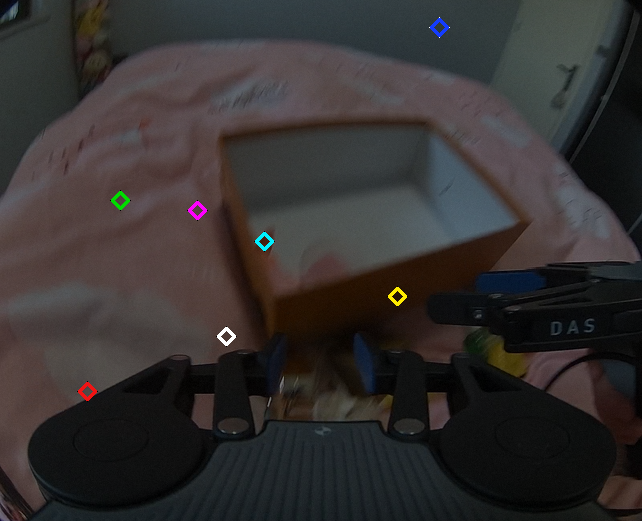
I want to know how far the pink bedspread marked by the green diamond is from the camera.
About 0.276 metres.
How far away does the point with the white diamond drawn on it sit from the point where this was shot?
About 0.239 metres.
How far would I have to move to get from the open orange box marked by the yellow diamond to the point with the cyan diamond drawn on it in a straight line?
About 0.144 metres.
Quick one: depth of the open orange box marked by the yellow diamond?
About 0.262 metres.
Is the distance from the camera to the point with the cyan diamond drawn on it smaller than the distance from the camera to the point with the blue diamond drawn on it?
Yes.
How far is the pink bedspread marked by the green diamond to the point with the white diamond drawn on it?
About 0.203 metres.
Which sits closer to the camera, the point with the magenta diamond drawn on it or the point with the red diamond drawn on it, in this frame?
The point with the red diamond drawn on it.
